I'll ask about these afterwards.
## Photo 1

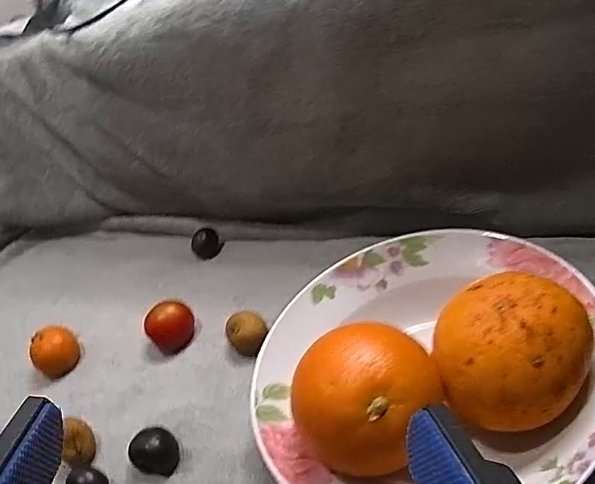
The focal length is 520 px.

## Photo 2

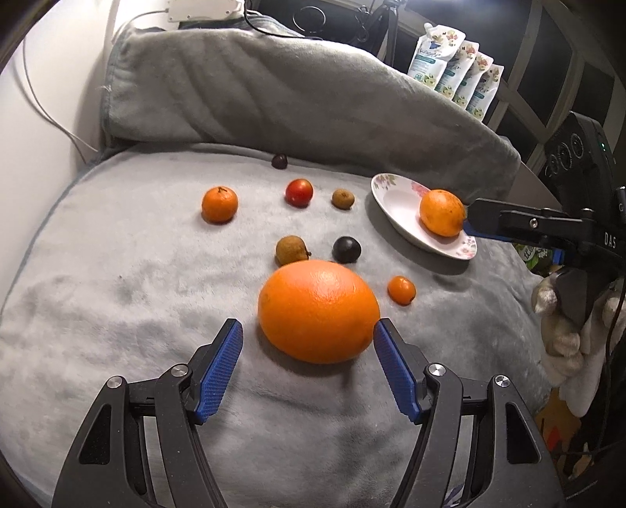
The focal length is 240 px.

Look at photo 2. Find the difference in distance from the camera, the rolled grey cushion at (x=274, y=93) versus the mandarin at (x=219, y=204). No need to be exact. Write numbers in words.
fifty-two millimetres
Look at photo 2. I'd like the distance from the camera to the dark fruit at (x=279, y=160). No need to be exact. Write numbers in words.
three hundred twenty millimetres
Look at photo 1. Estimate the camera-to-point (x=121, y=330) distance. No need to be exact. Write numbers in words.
three hundred fifty-eight millimetres
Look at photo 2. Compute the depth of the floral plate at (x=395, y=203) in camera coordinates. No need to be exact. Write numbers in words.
three hundred thirty-five millimetres
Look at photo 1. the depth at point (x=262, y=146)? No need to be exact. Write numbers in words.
three hundred thirty-eight millimetres
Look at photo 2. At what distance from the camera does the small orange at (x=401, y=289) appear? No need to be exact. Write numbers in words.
two hundred eight millimetres
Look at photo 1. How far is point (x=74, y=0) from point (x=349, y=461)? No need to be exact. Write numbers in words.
three hundred sixty-four millimetres
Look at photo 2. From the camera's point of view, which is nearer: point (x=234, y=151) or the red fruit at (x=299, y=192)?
the red fruit at (x=299, y=192)
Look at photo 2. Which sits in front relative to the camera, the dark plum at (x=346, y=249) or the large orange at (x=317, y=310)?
the large orange
